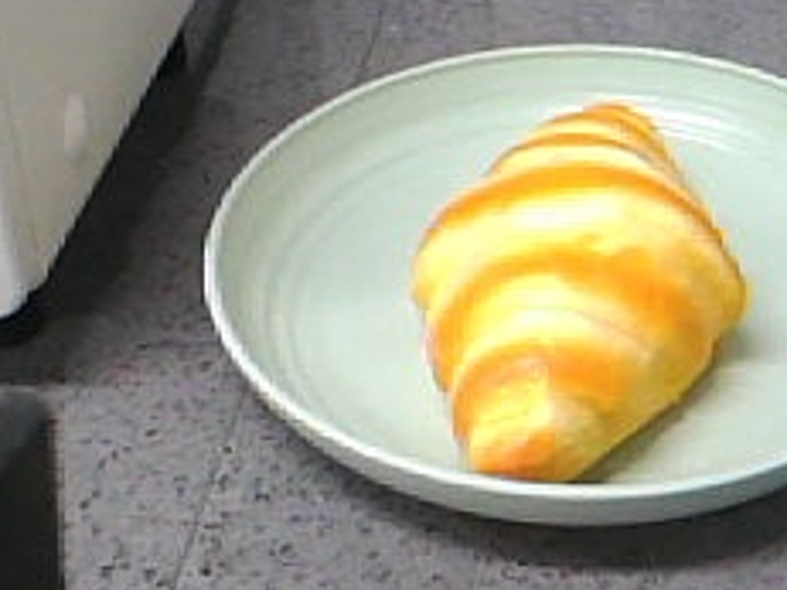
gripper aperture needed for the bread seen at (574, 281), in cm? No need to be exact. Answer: 8
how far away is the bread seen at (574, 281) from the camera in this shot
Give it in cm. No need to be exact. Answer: 39
